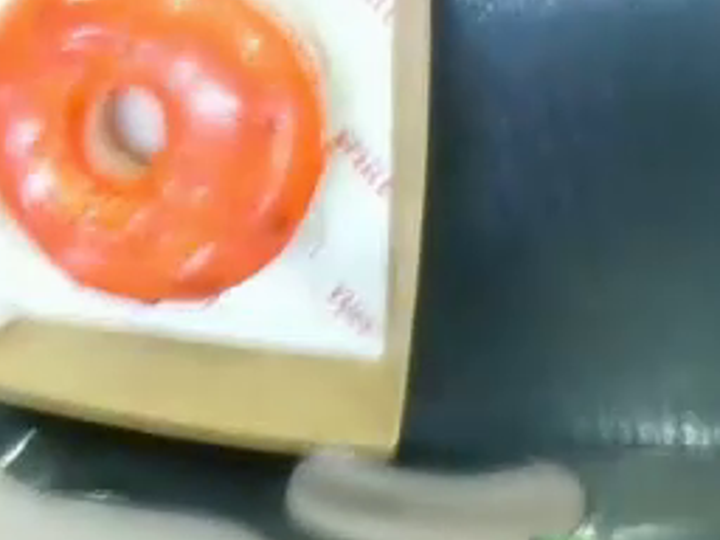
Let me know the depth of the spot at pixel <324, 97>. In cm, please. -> 23.1 cm
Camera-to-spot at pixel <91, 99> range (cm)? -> 23.9 cm
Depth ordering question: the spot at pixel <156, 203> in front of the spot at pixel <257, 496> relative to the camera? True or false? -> true
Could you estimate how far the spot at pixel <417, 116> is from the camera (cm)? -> 22.6 cm
